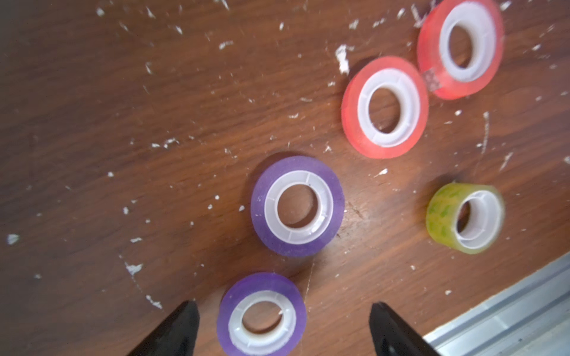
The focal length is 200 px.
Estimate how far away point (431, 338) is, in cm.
15.6
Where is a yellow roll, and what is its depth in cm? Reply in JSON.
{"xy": [473, 240], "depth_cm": 13.1}
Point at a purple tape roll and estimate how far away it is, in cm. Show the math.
Location: (262, 287)
Edges: (218, 314), (306, 314)
Size in pixels = 306 - 218 = 88 px
Real size ≈ 5.2 cm
Depth = focal length * real size / size in pixels = 200 * 5.2 / 88 = 11.8 cm
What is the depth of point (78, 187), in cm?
9.6
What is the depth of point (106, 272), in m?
0.103
